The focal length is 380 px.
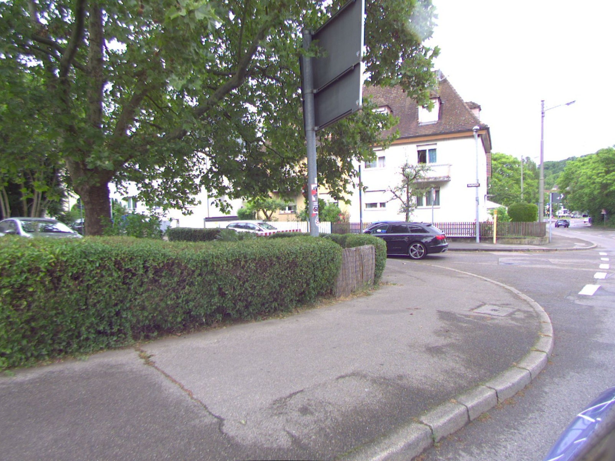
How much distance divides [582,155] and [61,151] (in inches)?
3473

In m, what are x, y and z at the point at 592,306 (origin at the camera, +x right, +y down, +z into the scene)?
(5.18, 1.33, 7.31)

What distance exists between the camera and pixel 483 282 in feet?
29.5

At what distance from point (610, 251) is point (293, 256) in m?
19.4

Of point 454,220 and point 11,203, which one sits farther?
point 454,220

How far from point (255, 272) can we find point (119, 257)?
170 cm

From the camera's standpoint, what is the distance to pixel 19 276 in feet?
10.2

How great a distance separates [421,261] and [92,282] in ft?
41.9

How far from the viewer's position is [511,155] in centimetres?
7250

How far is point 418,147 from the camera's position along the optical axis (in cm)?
2683

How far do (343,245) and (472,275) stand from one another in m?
4.77

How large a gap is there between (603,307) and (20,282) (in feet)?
28.8

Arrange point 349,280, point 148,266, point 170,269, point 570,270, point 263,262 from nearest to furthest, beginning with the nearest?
point 148,266, point 170,269, point 263,262, point 349,280, point 570,270

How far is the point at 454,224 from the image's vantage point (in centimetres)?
2599

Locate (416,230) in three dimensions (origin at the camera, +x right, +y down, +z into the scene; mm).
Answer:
(4339, 1, 15623)

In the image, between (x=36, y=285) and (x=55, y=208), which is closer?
(x=36, y=285)

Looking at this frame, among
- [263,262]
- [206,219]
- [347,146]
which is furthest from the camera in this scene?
[206,219]

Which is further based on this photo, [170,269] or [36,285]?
[170,269]

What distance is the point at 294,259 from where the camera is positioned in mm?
5398

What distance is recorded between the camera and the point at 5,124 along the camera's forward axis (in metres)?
7.17

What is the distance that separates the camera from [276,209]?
27.7m

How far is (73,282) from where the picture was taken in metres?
3.37

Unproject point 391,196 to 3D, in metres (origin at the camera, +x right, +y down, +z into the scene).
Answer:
(5.14, -2.06, 24.00)
